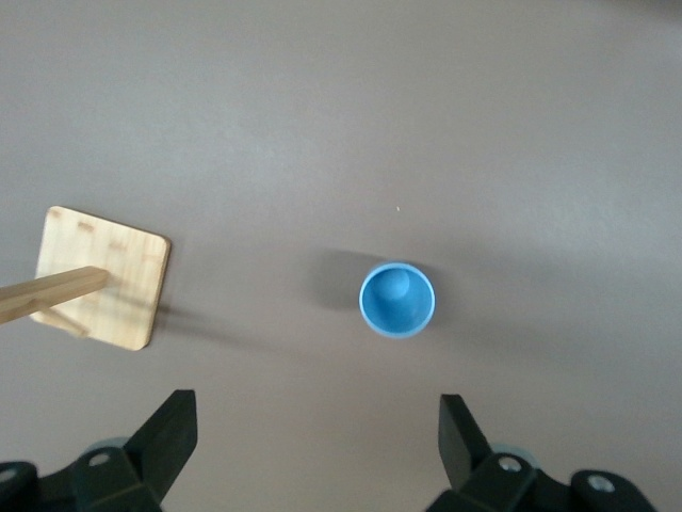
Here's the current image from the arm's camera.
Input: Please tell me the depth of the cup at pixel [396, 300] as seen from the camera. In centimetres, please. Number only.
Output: 53.0
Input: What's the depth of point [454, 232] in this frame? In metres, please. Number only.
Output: 0.526
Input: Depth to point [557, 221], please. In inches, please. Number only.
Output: 20.5
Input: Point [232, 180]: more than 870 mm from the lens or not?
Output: no
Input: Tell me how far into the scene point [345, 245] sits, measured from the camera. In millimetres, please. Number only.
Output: 532
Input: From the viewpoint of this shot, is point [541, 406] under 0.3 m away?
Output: no
